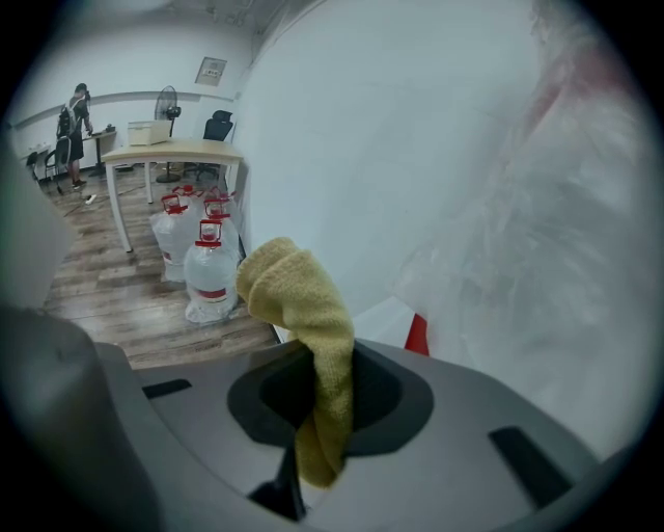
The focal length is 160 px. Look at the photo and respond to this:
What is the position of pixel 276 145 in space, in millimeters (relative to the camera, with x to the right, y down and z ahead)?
(-266, -554, 605)

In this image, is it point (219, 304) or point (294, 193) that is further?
point (219, 304)

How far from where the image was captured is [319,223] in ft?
1.40

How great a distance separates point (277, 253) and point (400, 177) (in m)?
0.27

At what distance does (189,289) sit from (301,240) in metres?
0.68

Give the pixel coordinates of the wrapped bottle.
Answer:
(565, 240)

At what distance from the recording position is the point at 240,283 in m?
0.09

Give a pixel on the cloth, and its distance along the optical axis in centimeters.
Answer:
(300, 302), 8.7 centimeters

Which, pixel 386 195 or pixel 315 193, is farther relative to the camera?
pixel 315 193

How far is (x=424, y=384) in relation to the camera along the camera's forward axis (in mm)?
50

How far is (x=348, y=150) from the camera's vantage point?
12.98 inches

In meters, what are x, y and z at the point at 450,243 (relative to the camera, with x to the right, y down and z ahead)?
(0.173, -0.030, 0.198)

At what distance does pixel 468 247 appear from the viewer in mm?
179

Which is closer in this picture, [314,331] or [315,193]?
[314,331]

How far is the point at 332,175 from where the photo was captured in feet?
1.23

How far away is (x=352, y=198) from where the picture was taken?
335mm

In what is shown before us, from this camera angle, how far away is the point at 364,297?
327 millimetres

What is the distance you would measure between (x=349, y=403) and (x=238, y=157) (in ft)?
4.09

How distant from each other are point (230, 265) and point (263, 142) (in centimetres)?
71.9

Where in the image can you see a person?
(78, 111)
